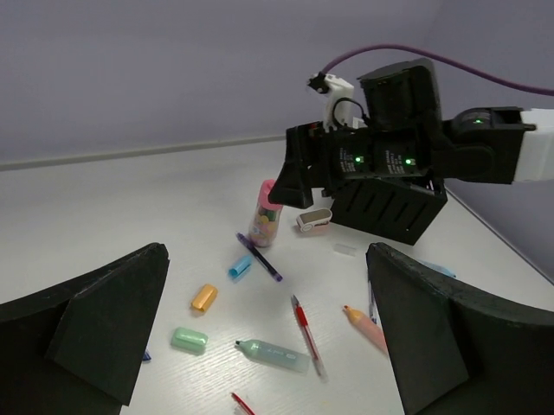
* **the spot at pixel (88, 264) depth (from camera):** 483 mm.
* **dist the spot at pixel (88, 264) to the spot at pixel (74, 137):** 300 mm.
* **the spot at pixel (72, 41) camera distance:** 539 mm.
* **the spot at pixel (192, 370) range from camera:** 416 mm.
